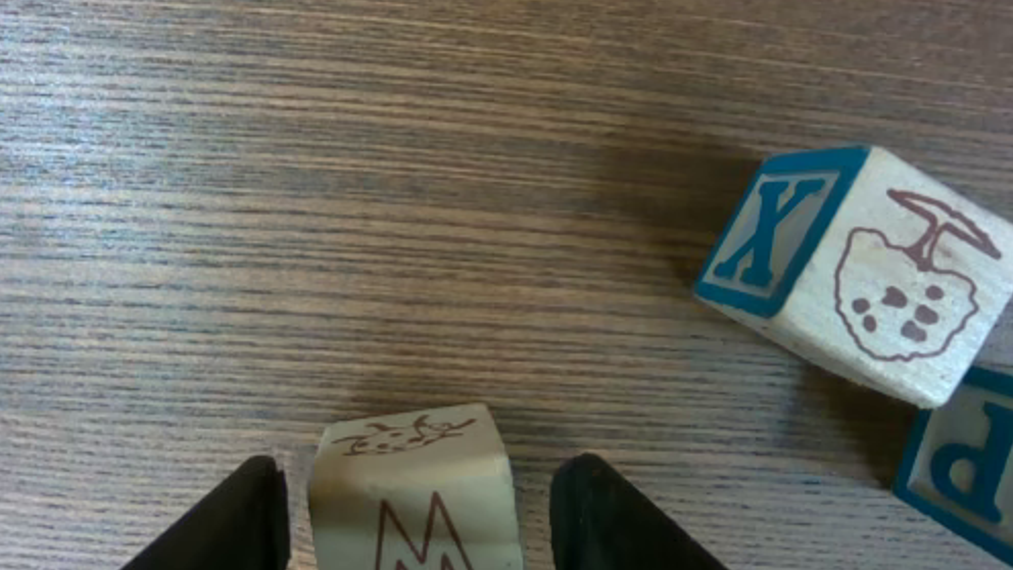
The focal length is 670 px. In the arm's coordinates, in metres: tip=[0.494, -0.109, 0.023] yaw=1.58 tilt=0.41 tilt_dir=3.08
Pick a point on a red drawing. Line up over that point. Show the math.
Red drawing: pixel (907, 315)
Going straight down, the gripper lands at: (424, 488)
Offset right in the image ≈ 0.072 m
Offset up in the image ≈ 0.025 m
Image right, in the arm's axes = (cos(yaw), sin(yaw)) = (cos(1.58), sin(1.58)) = (-0.009, 1.000)
Image up, in the arm's axes = (-sin(yaw), cos(yaw)) = (-1.000, -0.009)
Move = offset right × image right + offset up × image up = 0.072 × (-0.009, 1.000) + 0.025 × (-1.000, -0.009) = (-0.026, 0.072) m
New position = tip + move = (0.494, -0.109) + (-0.026, 0.072) = (0.468, -0.037) m
Distance to move = √((-0.026)² + 0.072²) = 0.077 m
Lined up already (within 0.02 m)? 0.077 ≥ 0.02, so no
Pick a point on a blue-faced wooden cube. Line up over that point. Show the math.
Blue-faced wooden cube: pixel (989, 477)
Going straight down, the gripper lands at: (424, 488)
Offset right in the image ≈ 0.096 m
Offset up in the image ≈ -0.004 m
Image right, in the arm's axes = (cos(yaw), sin(yaw)) = (cos(1.58), sin(1.58)) = (-0.009, 1.000)
Image up, in the arm's axes = (-sin(yaw), cos(yaw)) = (-1.000, -0.009)
Move = offset right × image right + offset up × image up = 0.096 × (-0.009, 1.000) + (-0.004) × (-1.000, -0.009) = (0.003, 0.096) m
New position = tip + move = (0.494, -0.109) + (0.003, 0.096) = (0.497, -0.013) m
Distance to move = √(0.003² + 0.096²) = 0.096 m
Lined up already (within 0.02 m)? 0.096 ≥ 0.02, so no
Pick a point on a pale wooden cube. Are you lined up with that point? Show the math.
Pale wooden cube: pixel (866, 266)
Going straight down, the gripper lands at: (424, 488)
Offset right in the image ≈ 0.065 m
Offset up in the image ≈ 0.032 m
Image right, in the arm's axes = (cos(yaw), sin(yaw)) = (cos(1.58), sin(1.58)) = (-0.009, 1.000)
Image up, in the arm's axes = (-sin(yaw), cos(yaw)) = (-1.000, -0.009)
Move = offset right × image right + offset up × image up = 0.065 × (-0.009, 1.000) + 0.032 × (-1.000, -0.009) = (-0.033, 0.065) m
New position = tip + move = (0.494, -0.109) + (-0.033, 0.065) = (0.461, -0.044) m
Distance to move = √((-0.033)² + 0.065²) = 0.073 m
Lined up (within 0.02 m)? 0.073 ≥ 0.02, so no
